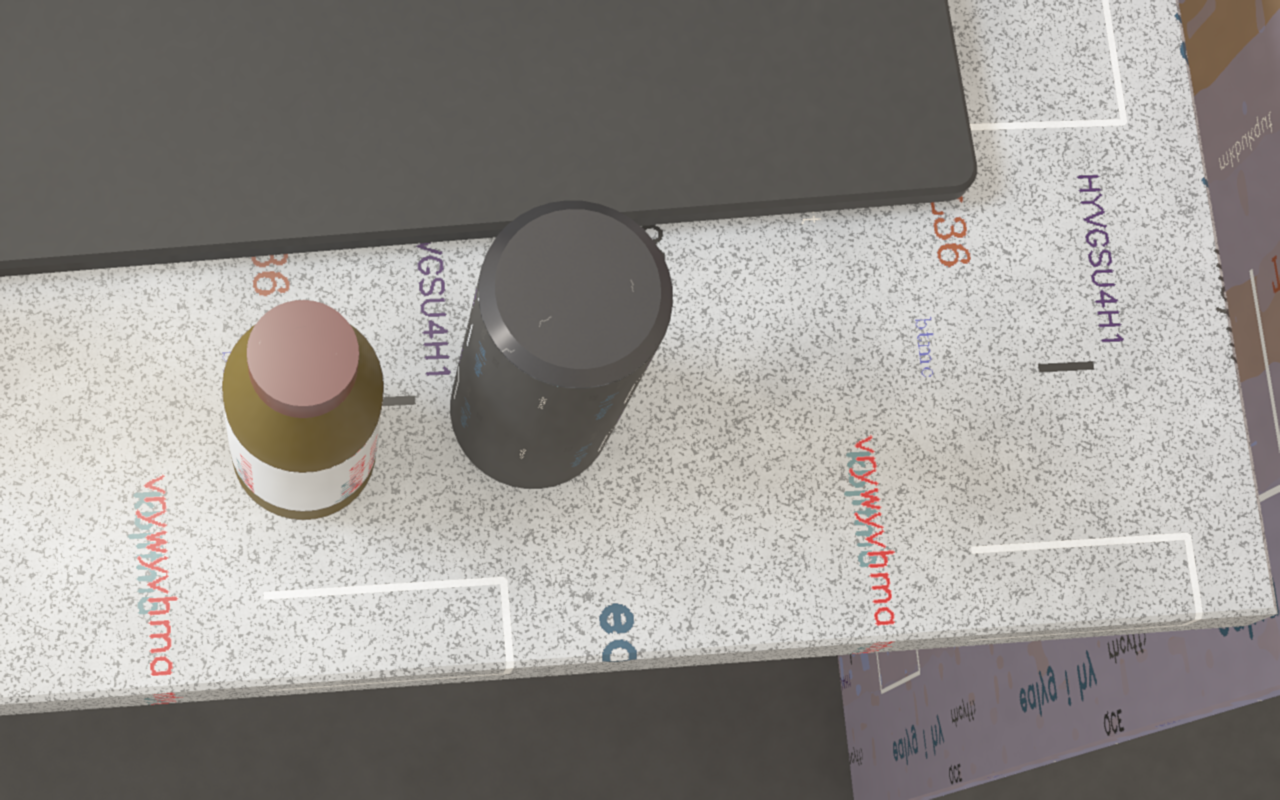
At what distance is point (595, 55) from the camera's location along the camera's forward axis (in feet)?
2.42

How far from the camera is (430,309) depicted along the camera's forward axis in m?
0.72

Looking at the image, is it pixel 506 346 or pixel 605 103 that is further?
pixel 605 103

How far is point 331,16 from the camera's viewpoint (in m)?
0.73

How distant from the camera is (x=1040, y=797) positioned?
158.8 cm

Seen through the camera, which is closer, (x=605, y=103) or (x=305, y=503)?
(x=305, y=503)

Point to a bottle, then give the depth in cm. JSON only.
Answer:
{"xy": [303, 410], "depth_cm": 59.5}

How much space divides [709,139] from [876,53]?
2.68 inches

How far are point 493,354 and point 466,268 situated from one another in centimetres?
13.7

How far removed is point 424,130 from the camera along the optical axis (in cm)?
72.4

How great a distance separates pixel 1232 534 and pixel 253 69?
36.2 cm

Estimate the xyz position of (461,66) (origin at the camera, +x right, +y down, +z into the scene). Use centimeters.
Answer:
(-5.9, -11.1, 73.1)

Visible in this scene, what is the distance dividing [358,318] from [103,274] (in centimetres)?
8.3

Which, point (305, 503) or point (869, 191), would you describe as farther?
point (869, 191)

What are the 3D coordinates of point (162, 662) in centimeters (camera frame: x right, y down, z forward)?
(-14.8, 8.1, 67.9)

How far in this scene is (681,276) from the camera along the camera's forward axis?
0.74m

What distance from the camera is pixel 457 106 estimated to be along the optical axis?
2.386 ft

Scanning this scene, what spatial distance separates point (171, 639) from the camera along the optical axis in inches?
26.83
